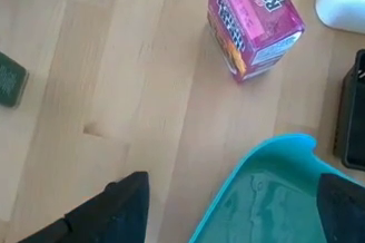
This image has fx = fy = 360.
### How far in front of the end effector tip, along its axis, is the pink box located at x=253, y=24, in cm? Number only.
16.8

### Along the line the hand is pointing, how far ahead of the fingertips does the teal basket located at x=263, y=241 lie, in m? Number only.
0.200

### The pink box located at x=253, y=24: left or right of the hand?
right

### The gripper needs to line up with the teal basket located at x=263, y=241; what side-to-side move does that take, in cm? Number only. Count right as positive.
+4.9

